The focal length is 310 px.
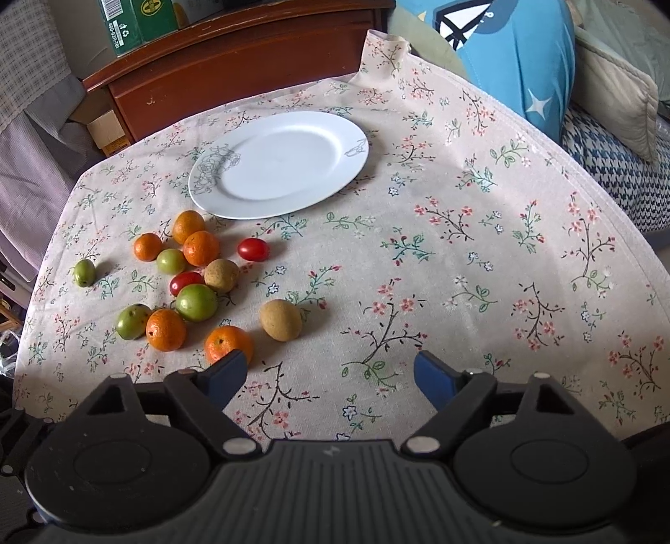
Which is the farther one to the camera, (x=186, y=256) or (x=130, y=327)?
(x=186, y=256)

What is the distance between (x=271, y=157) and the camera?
1.113ft

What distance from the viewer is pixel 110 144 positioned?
51.8cm

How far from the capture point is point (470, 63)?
0.227 metres

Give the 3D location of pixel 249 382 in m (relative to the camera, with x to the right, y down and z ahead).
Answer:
(-0.056, 0.069, 0.202)

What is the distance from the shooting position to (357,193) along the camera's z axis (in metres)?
0.287

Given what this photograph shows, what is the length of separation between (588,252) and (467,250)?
0.111m

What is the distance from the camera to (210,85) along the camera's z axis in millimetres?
396

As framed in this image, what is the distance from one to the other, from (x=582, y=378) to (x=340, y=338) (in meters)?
0.190

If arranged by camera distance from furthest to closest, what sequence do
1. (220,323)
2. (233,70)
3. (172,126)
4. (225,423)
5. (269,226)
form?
(172,126) → (233,70) → (269,226) → (220,323) → (225,423)

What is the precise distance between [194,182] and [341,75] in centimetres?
30.6

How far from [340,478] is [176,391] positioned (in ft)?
0.173

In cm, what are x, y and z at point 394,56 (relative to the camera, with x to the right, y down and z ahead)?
(9.1, -32.4, 35.7)

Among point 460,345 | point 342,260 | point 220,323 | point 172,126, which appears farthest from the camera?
point 172,126

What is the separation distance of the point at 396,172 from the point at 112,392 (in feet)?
0.980

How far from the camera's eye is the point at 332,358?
20.5 cm

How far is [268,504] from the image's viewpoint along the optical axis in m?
0.041

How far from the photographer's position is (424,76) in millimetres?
304

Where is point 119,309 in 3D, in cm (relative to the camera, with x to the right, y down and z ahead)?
(-20.4, 2.6, 25.1)

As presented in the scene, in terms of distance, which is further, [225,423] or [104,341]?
[104,341]

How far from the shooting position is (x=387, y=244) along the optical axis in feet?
0.830

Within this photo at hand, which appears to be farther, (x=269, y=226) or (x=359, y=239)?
(x=269, y=226)

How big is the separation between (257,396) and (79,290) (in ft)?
0.842
